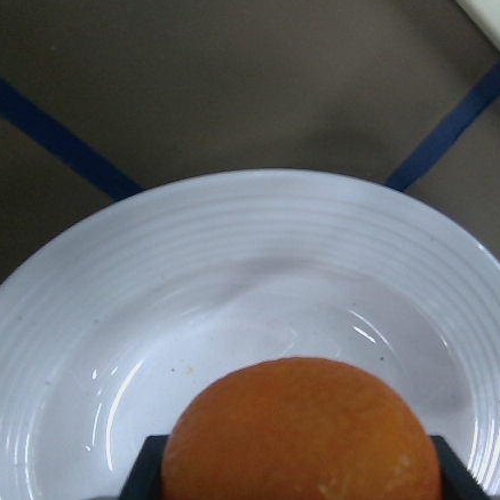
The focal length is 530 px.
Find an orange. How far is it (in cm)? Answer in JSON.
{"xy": [298, 450], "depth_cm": 12.8}
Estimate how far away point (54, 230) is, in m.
0.185
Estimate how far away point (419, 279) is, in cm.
17.8
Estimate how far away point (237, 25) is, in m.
0.171
